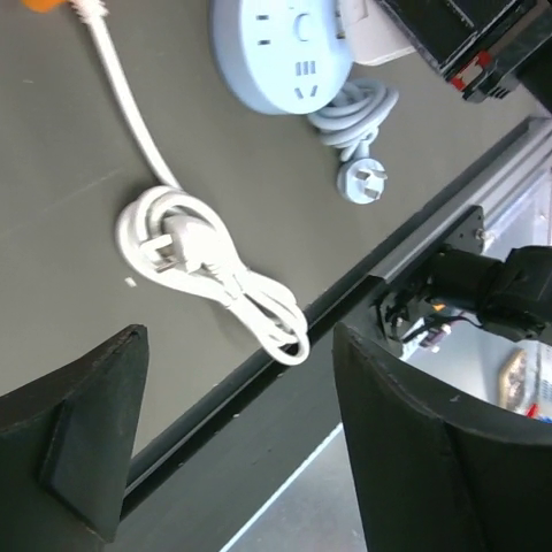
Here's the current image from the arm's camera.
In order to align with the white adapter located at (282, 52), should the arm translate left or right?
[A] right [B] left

[A] right

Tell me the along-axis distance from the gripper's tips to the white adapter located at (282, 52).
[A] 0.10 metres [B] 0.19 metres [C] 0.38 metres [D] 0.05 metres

[B] 0.19 metres

